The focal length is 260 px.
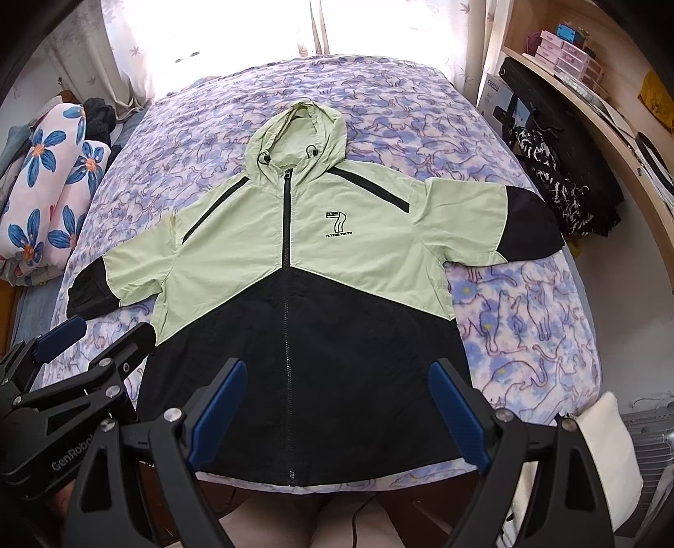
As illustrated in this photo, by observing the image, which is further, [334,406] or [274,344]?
[274,344]

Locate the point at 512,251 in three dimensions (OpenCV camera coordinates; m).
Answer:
(0.361, -0.080, 0.446)

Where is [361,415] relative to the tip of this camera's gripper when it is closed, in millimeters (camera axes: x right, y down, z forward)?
(32, 141, 207)

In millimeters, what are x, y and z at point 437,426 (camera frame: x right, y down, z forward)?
(142, 196, 316)

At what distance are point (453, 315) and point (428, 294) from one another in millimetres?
58

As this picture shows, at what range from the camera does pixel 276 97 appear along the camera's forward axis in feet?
2.270

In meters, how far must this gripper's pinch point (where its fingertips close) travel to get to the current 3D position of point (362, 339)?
0.268

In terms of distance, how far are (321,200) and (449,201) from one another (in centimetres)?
27.3

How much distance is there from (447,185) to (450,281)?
0.759ft

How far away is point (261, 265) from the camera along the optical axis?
0.464 m

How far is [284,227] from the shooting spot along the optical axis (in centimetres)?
49.7

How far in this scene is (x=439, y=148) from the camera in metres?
0.567

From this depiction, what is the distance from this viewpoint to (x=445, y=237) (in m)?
0.453

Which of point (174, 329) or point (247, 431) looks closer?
point (247, 431)

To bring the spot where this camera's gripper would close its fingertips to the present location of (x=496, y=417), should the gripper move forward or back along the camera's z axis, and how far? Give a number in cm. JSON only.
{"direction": "back", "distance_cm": 5.5}

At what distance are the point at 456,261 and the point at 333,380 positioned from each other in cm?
30.7

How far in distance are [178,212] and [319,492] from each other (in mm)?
668

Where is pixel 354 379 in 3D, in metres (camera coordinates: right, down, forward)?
(0.023, 0.130, 0.362)

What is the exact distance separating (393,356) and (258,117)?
0.767 metres

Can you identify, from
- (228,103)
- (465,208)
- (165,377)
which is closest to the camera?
(165,377)

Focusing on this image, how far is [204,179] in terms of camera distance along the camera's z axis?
576 mm

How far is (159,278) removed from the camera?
43.2 cm

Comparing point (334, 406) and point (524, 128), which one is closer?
point (334, 406)

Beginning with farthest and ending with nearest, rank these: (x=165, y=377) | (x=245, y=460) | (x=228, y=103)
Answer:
(x=228, y=103) > (x=165, y=377) > (x=245, y=460)

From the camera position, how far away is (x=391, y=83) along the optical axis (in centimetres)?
70.4

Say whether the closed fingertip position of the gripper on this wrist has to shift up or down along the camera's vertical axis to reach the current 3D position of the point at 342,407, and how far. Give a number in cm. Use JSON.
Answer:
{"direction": "down", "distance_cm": 13.2}

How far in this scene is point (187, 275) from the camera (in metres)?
0.451
